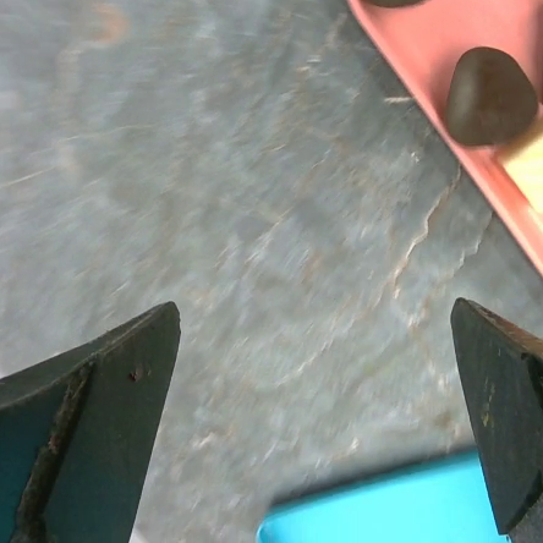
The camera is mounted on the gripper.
Query: After exchanging the two side halves of this picture, would the left half contain the chocolate @ column 491, row 102?
Result: Yes
Query: Hooking the pink tray @ column 493, row 4 and towing it rightward across the picture would take it which way, toward the centre or away from the centre?
Result: Away from the centre
Query: Would the pink tray @ column 493, row 4 be on the left or right hand side of a person facing the camera head-on?
Result: Left
Query: Which half of a non-mirrored copy of this photo contains the chocolate @ column 491, row 102, left or right?
Result: Right
